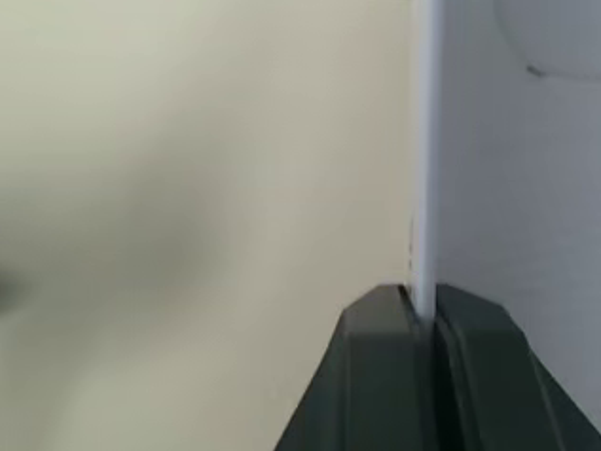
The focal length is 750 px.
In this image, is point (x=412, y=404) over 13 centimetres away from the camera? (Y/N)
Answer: N
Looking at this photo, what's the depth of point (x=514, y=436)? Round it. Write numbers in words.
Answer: Six centimetres
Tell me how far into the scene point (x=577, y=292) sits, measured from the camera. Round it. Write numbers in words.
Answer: Ten centimetres
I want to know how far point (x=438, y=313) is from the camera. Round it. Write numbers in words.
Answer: Eight centimetres
